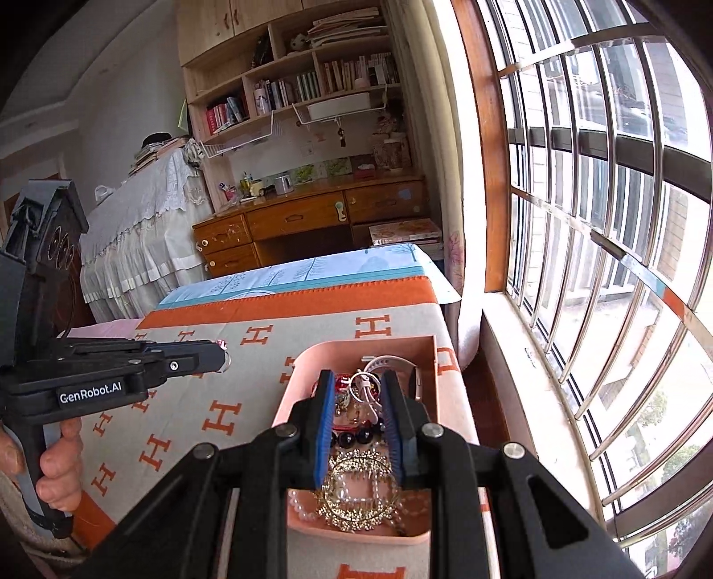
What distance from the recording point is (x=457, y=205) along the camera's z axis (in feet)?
2.12

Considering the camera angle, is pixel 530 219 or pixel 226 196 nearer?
pixel 530 219

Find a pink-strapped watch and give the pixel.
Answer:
[387, 363]

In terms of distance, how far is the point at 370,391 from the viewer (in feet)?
0.74

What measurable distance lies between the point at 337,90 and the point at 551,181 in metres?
1.16

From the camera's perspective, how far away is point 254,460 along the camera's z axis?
0.07 meters

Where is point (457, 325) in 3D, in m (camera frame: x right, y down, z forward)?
(0.328, 0.061, 0.847)

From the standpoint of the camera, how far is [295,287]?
50.1 cm

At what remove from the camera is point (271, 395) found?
284 millimetres

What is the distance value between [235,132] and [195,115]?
1.021 feet

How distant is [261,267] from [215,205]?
56.7 cm

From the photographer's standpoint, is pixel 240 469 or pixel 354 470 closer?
pixel 240 469

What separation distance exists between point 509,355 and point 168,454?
32.01 inches

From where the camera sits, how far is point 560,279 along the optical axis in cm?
53.0

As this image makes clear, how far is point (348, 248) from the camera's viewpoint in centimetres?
132.7

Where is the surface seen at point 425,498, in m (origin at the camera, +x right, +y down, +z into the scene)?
(0.050, 0.140, 0.160)

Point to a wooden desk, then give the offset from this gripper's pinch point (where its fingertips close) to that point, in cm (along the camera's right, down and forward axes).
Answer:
(311, 218), offset (-20.6, -43.5, 103.6)

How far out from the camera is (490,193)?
754 mm

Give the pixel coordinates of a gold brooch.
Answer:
[356, 486]
